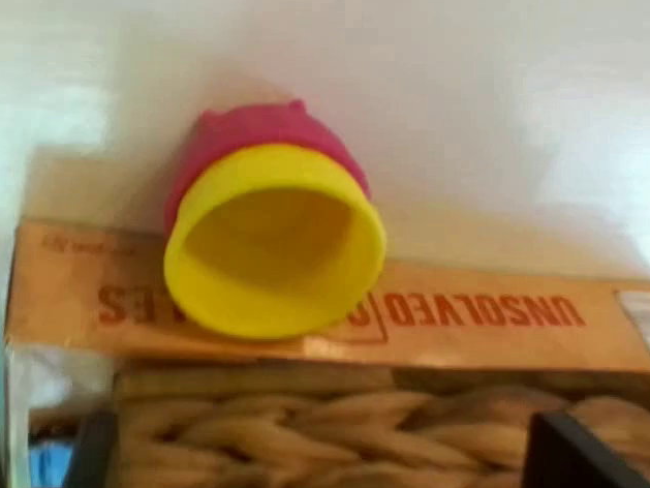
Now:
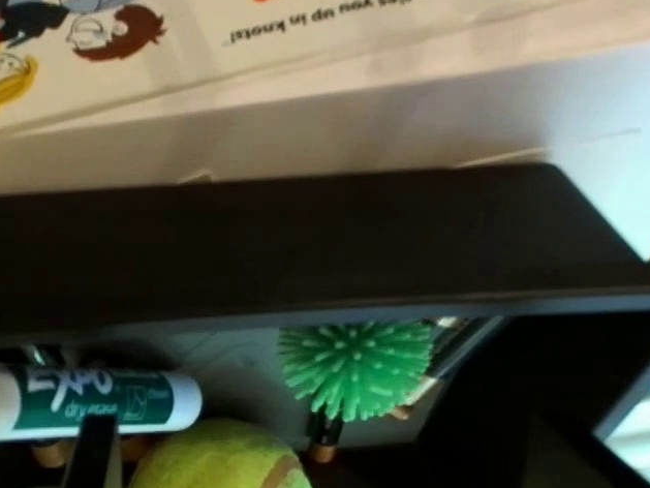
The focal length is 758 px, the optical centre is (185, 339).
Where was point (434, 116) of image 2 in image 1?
out of view
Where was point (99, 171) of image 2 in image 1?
out of view
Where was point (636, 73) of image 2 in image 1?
out of view
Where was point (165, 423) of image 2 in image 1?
out of view
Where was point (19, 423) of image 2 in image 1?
out of view
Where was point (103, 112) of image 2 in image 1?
out of view
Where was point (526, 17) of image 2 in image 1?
out of view
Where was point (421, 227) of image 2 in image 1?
out of view
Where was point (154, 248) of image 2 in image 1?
out of view
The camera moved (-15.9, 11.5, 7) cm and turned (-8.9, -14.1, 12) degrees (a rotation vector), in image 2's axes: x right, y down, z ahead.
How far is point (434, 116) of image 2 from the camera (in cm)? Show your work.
In image 1: out of view, so can't triangulate
Depth by eye ≈ 16.4 cm
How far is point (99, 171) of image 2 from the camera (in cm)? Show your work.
In image 1: out of view, so can't triangulate
Depth by eye ≈ 17.2 cm
